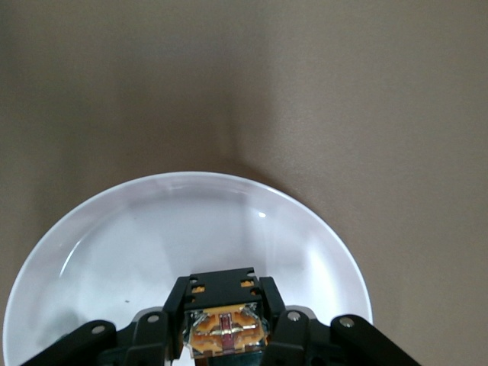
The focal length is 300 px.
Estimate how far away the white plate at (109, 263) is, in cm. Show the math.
Real size ≈ 15.6 cm
Opposite edges: (16, 279), (339, 238)
Size in pixels = √((339 − 16)² + (279 − 238)²) = 326 px
Distance from the camera = focal length × real size ÷ size in pixels = 300 × 15.6 ÷ 326 = 14.4 cm
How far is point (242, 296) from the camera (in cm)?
12.8
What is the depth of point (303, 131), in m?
0.154
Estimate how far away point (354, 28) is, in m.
0.147
